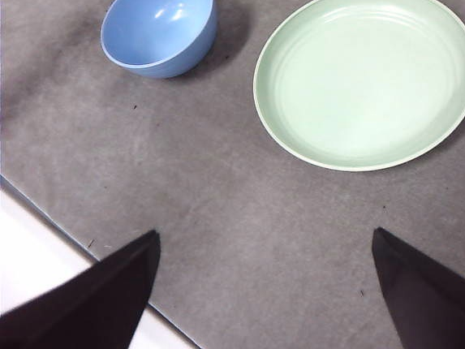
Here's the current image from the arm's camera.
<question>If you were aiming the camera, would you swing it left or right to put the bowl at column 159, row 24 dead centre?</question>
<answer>Left</answer>
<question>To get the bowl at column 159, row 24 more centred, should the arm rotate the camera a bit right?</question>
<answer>No</answer>
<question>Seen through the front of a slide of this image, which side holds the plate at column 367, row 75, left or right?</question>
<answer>Right</answer>
